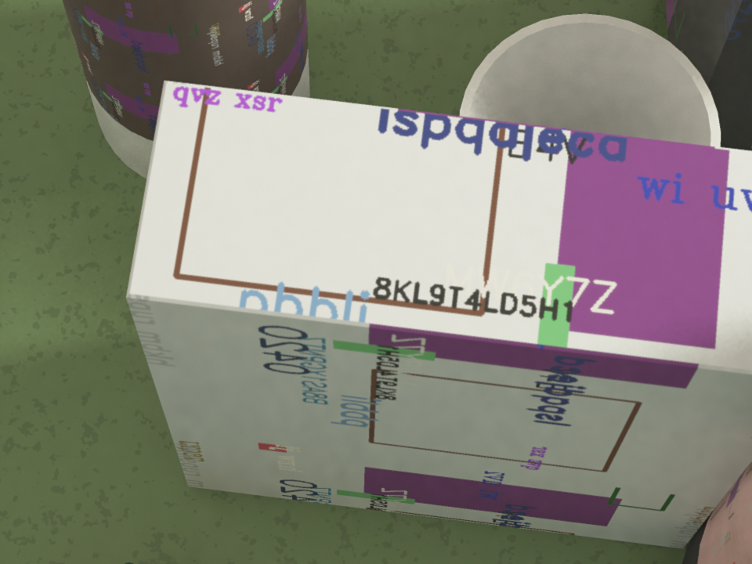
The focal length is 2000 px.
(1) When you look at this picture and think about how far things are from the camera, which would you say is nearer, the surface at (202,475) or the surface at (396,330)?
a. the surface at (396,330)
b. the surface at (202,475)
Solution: a.
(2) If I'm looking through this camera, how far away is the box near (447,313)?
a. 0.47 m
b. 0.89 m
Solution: a.
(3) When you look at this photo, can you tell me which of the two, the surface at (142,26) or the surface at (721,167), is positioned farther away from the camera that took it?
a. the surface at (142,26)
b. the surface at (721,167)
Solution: a.
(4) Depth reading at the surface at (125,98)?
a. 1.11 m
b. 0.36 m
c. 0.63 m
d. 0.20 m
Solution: c.
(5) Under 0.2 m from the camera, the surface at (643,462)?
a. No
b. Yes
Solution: a.
